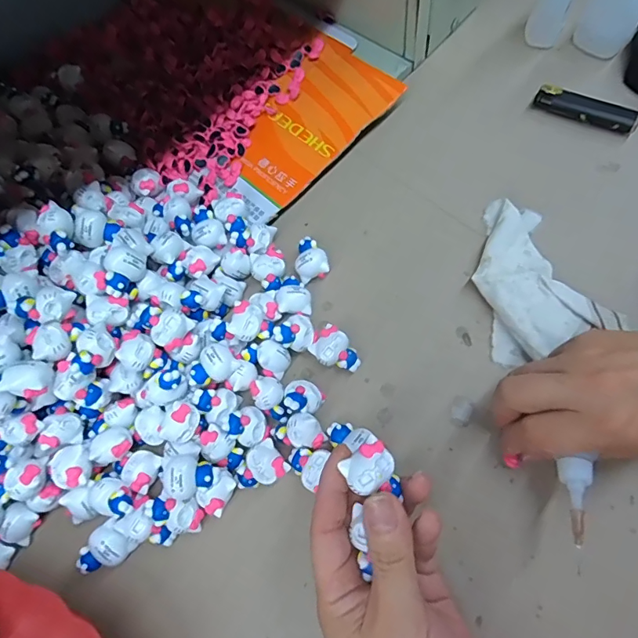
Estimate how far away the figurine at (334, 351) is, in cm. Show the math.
Edge pixels: (315, 332), (355, 371)
Physical size ≈ 3.9 cm
Apparent size = √((355 − 315)² + (371 − 332)²) = 56 px
Focal length ≈ 460 px
Distance = focal length × physical size / apparent size = 460 × 3.9 / 56 = 32.0 cm
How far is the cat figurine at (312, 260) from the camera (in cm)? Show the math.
Edge pixels: (306, 236), (306, 283)
Physical size ≈ 3.6 cm
Apparent size = 283 − 236 = 47 px
Distance = focal length × physical size / apparent size = 460 × 3.6 / 47 = 35.2 cm
